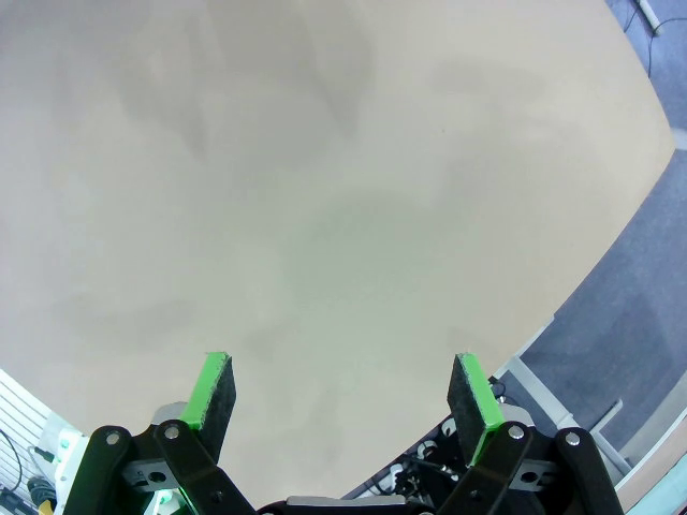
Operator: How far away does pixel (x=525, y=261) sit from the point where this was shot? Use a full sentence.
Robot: Pixel (x=525, y=261) lies at roughly 11.4 inches from the camera.
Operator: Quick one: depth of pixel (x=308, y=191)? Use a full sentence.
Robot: The estimated depth of pixel (x=308, y=191) from the camera is 9.6 inches.
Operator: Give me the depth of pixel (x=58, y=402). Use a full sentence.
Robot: The depth of pixel (x=58, y=402) is 10.4 inches.
